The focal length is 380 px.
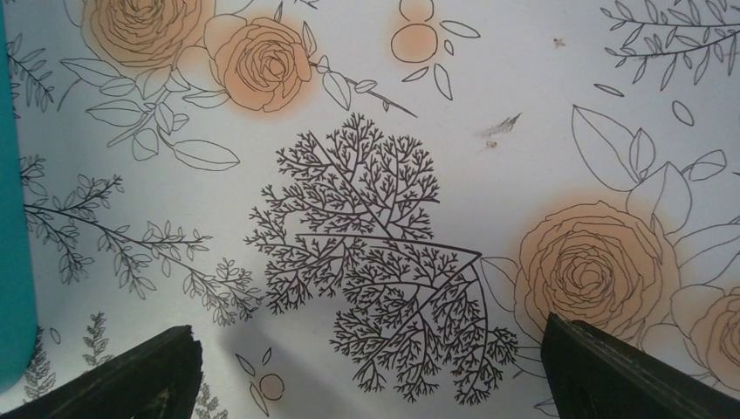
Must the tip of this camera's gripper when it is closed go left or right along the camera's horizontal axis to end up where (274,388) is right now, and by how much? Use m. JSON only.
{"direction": "left", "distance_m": 0.029}

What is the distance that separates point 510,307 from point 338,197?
54mm

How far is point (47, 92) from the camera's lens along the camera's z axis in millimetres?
112

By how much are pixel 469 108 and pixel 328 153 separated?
0.130 feet

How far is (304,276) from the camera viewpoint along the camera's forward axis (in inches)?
4.08

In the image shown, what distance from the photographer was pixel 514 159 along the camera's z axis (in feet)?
0.324

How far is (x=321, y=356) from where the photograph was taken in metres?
0.103

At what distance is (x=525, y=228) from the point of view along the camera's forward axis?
0.322ft

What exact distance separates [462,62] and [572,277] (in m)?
0.064

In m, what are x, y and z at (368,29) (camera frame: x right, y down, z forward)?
(-0.001, -0.051, 0.103)

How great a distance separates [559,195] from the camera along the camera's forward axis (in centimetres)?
9.7

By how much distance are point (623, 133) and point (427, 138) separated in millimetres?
50

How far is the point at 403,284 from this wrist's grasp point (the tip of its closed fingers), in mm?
17

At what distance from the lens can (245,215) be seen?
0.106 metres

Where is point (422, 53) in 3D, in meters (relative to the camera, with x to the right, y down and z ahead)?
(0.014, -0.043, 0.101)

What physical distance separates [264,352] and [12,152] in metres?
0.097

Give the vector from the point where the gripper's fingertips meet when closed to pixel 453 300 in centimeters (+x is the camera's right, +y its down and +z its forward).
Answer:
(2.0, -1.1, 0.4)

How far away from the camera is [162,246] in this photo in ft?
0.354

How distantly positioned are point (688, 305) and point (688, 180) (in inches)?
1.25

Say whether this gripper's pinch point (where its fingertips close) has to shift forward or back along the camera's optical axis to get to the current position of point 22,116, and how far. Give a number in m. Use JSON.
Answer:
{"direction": "forward", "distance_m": 0.017}

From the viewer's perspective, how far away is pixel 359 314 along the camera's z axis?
10.2 centimetres

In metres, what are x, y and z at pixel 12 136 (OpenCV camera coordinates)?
(-0.108, -0.023, 0.112)
